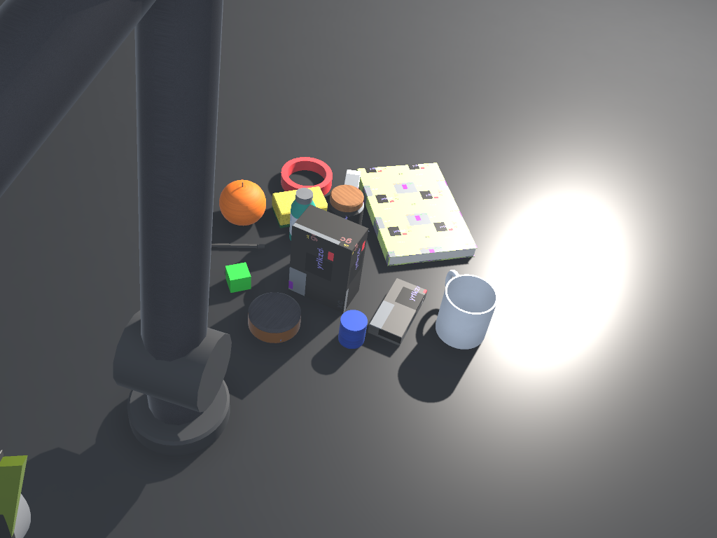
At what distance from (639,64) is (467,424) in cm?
122.9

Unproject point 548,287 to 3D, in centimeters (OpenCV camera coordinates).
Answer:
(34.2, 3.3, 137.5)

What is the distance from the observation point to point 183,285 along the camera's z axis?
2.960 feet

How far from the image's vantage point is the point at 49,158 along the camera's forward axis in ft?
4.833

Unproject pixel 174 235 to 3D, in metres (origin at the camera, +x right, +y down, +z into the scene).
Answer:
(-0.206, -0.038, 0.855)

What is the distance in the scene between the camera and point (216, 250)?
1352mm

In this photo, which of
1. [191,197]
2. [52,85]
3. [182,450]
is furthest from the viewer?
[182,450]

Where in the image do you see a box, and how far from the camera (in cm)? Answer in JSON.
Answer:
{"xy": [397, 312], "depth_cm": 126.8}

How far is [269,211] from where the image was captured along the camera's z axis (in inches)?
56.53

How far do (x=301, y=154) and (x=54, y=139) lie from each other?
1.602ft

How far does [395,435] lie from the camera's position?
3.715ft

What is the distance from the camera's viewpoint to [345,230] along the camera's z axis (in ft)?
3.949

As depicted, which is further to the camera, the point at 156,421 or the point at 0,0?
the point at 0,0

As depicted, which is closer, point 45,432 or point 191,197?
point 191,197

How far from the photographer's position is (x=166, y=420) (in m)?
1.061

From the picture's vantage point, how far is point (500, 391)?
1.206 m

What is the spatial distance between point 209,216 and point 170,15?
243 mm

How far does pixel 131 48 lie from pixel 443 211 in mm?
851
